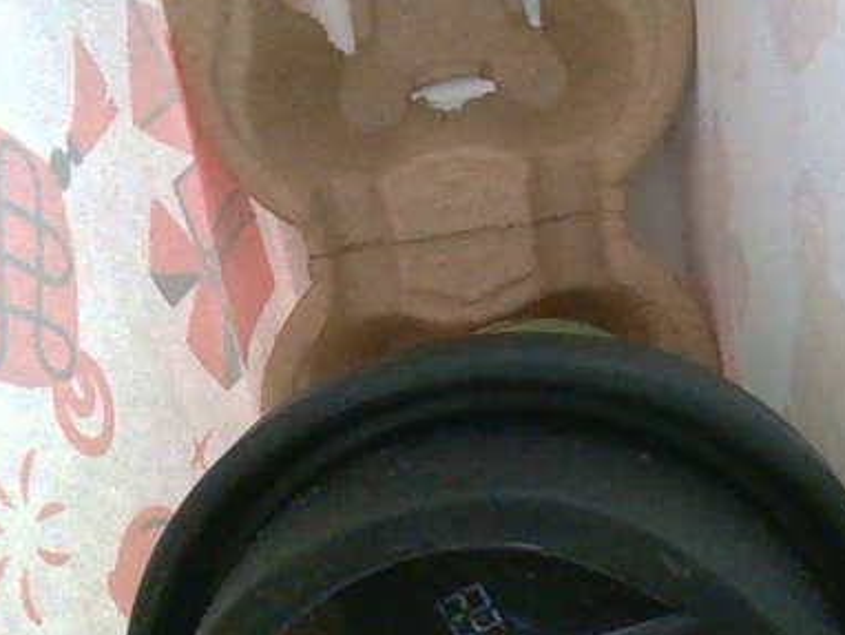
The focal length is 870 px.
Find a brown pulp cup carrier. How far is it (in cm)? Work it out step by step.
Location: (447, 224)
Opposite edges: (223, 158), (663, 131)
Span in pixels = √((663 - 223)² + (158 - 131)²) = 441 px
Actual span ≈ 9.5 cm
Distance from the camera = focal length · actual span / span in pixels = 870 · 9.5 / 441 = 18.7 cm
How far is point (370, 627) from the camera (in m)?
0.081
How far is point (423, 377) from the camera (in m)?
0.085
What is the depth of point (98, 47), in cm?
14.4
